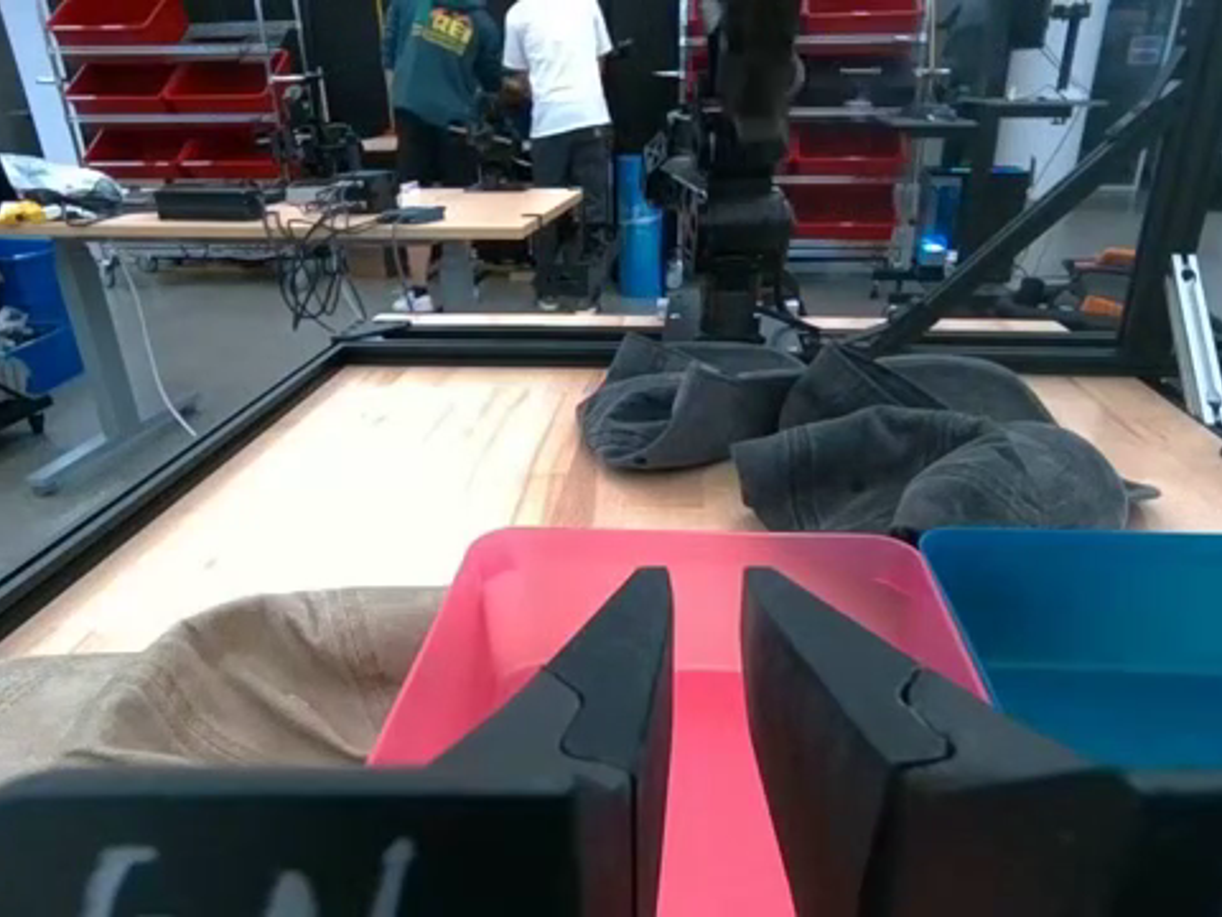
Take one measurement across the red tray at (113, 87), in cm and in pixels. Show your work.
Real size ≈ 55.0 cm
Edges: (70, 89), (161, 89)
Apparent size = 161 - 70 = 91 px
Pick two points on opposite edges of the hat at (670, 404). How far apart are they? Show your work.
Real size ≈ 14.0 cm
Edges: (587, 400), (777, 411)
Apparent size = √((777 - 587)² + (411 - 400)²) = 190 px
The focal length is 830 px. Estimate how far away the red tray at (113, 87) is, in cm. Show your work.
Distance from the camera = focal length · real size / apparent size = 830 · 55.0 / 91 = 501.6 cm
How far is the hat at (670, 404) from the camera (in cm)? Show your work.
Distance from the camera = focal length · real size / apparent size = 830 · 14.0 / 190 = 61.2 cm
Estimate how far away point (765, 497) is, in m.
0.494
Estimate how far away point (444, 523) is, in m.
0.516
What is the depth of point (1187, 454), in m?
0.597
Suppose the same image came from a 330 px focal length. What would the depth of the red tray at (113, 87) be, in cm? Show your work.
Distance from the camera = focal length · real size / apparent size = 330 · 55.0 / 91 = 199.5 cm
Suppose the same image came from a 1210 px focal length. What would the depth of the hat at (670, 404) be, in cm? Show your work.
Distance from the camera = focal length · real size / apparent size = 1210 · 14.0 / 190 = 89.2 cm
